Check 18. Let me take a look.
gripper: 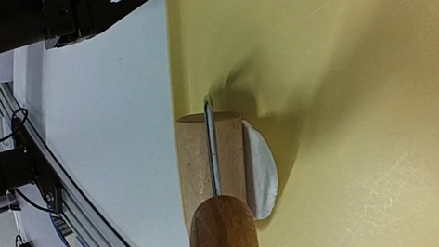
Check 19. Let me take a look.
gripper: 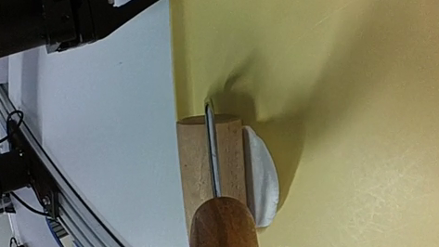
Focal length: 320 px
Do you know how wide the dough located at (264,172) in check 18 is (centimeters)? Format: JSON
{"result_cm": 1.8}
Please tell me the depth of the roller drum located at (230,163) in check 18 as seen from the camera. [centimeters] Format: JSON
{"result_cm": 18.0}
